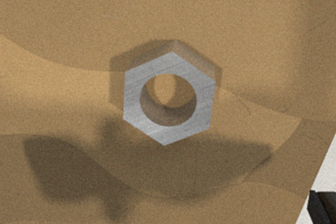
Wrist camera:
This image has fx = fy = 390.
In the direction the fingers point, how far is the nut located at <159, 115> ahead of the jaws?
21 millimetres.
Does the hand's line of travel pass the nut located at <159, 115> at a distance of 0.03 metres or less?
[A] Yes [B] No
[A] Yes
